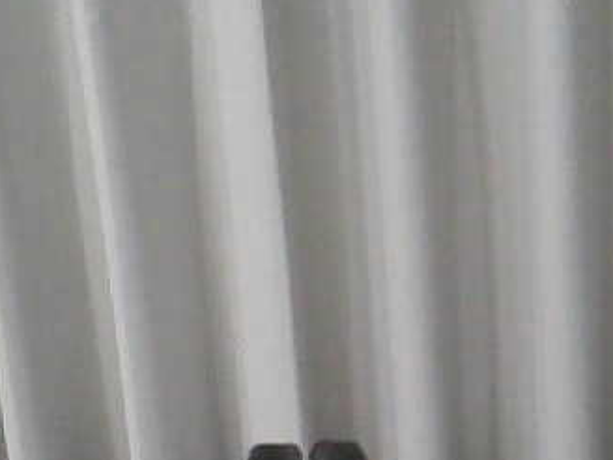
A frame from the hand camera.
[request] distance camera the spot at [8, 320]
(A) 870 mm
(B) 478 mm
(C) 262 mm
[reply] (A) 870 mm
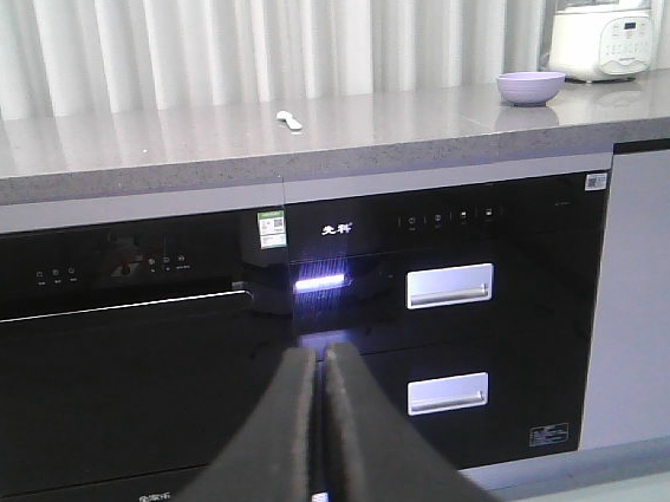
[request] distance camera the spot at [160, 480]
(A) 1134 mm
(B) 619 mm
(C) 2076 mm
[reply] (A) 1134 mm
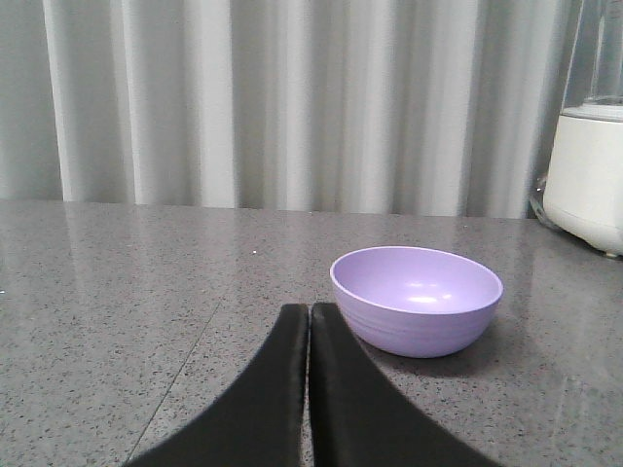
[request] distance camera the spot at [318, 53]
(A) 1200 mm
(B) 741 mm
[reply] (B) 741 mm
